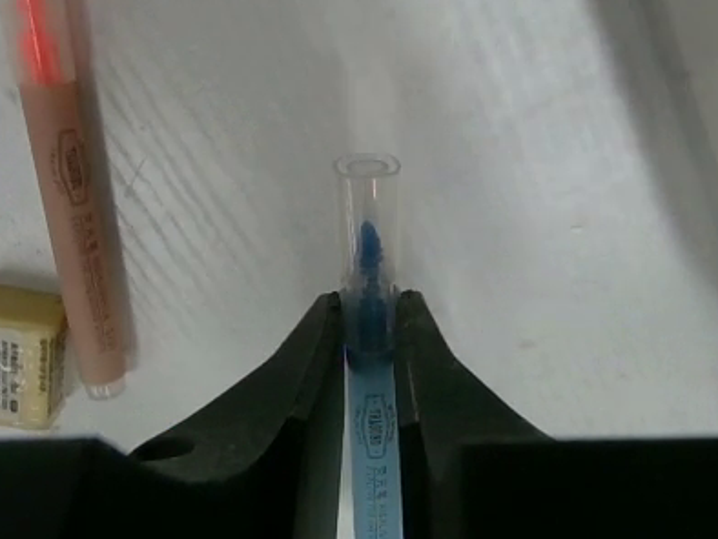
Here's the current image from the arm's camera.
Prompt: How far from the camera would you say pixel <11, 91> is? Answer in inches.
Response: 6.2

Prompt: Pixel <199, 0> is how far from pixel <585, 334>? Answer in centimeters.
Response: 12.3

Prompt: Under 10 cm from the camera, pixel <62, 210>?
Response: nope

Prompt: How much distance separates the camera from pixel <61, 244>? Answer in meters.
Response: 0.169

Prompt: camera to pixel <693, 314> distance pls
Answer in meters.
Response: 0.181

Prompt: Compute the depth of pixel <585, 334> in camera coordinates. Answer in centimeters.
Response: 18.5

